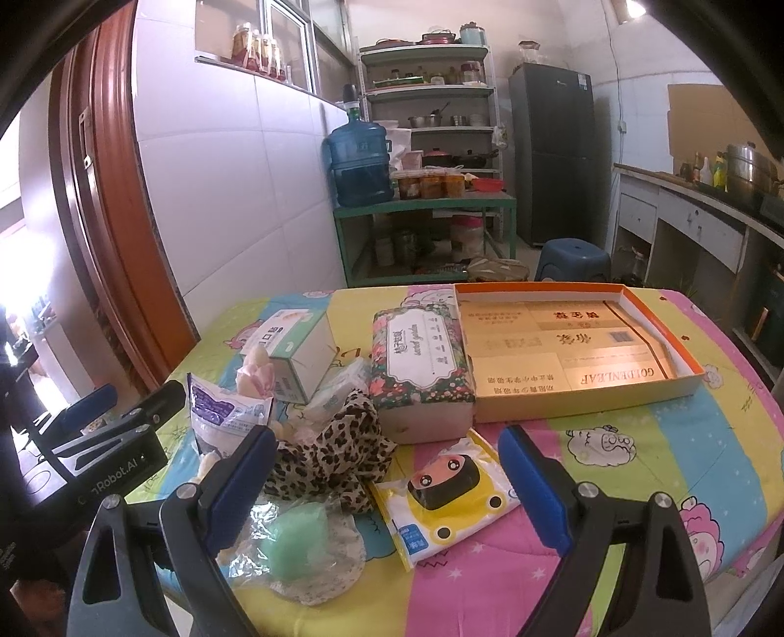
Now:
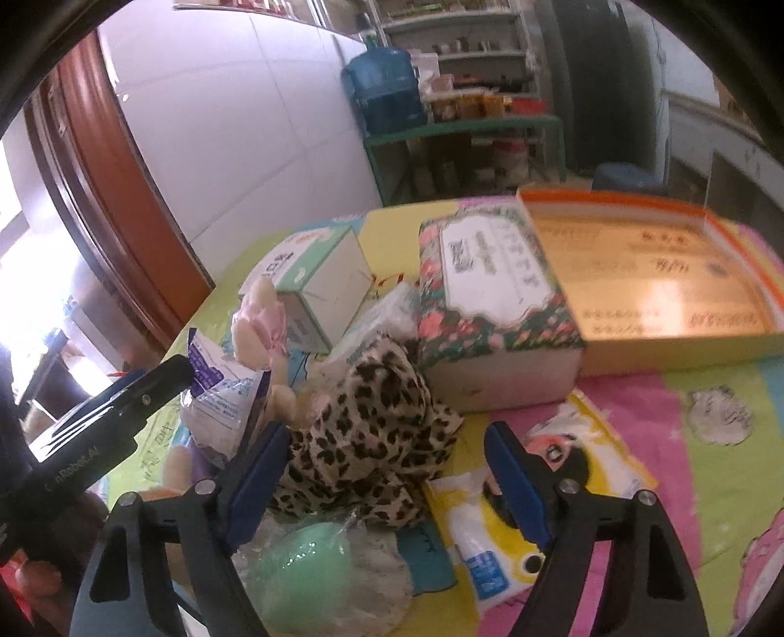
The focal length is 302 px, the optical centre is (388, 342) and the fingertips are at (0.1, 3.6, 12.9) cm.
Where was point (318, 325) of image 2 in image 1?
[299, 383]
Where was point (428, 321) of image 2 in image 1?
[375, 384]
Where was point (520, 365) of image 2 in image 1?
[430, 412]
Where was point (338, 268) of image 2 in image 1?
[315, 343]
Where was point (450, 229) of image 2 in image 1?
[395, 320]
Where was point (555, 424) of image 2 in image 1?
[456, 449]
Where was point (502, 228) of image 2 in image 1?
[431, 320]
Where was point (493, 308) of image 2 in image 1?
[415, 377]
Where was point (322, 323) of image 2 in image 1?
[302, 382]
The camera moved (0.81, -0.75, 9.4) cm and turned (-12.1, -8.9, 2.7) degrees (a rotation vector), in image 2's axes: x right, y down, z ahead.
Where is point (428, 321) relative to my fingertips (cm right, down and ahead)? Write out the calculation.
Match in image 1: (375, 384)
Lens distortion: small
Without the rotation = (375, 384) rotated by (12.1, 8.9, -2.7) degrees = (423, 319)
Shift in x = 423 - 428 = -5 px, too small to triangulate
Depth by eye ≈ 15.2 cm
Right of the camera = (x - centre x) · depth / focal length = (428 - 388) · 15.2 / 302 = 2.0 cm
Down from the camera = (y - centre y) · depth / focal length = (321 - 342) · 15.2 / 302 = -1.1 cm
Offset = (right, down, depth) - fingertips = (2.0, -1.1, 15.2) - (0.1, 3.6, 12.9) = (1.9, -4.7, 2.3) cm
Between the fingers? no
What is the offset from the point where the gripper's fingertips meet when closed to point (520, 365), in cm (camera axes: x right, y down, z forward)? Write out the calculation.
Match in image 1: (430, 412)
Lens distortion: too large to triangulate
Depth by eye ≈ 13.3 cm
Right of the camera ≈ 6.3 cm
Down from the camera ≈ 1.1 cm
Offset = (right, down, depth) - fingertips = (6.3, 1.1, 13.3) - (0.1, 3.6, 12.9) = (6.2, -2.5, 0.4) cm
Between the fingers? no
